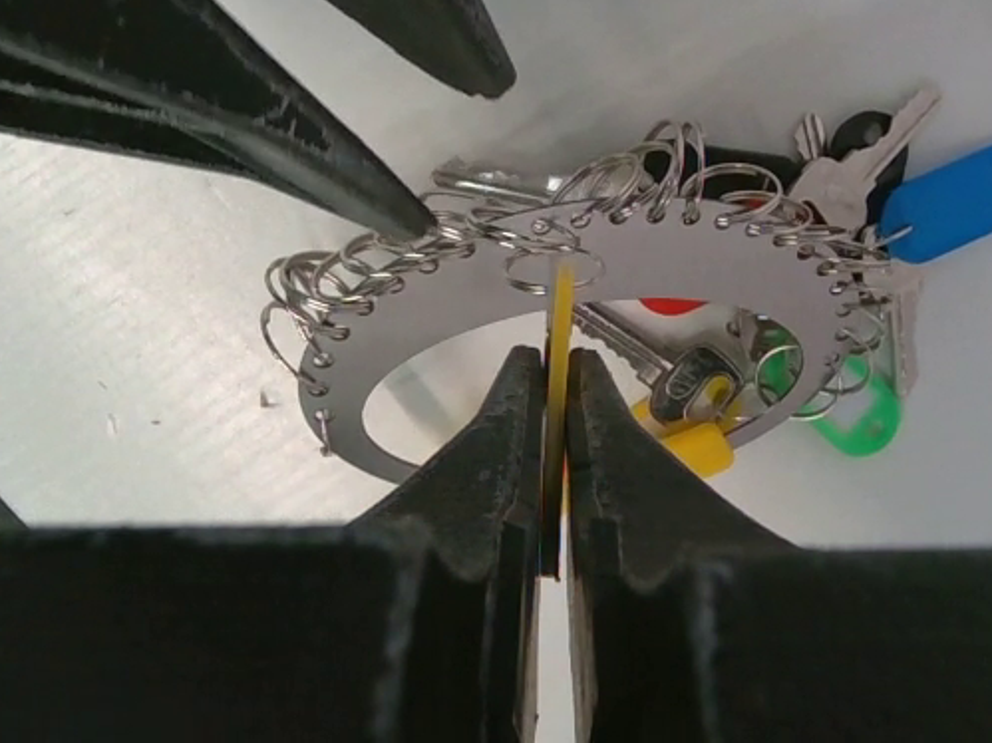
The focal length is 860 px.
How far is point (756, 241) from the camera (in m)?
0.19
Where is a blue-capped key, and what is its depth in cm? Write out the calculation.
Location: (953, 205)
Endpoints: (944, 166), (975, 239)
Apparent size = sqrt((975 - 944)^2 + (239 - 166)^2) = 79 px
Physical size: about 2.1 cm
Depth = focal length * physical size / apparent size = 860 * 2.1 / 79 = 22.9 cm
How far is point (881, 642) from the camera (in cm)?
3.1
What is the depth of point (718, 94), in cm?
21.2
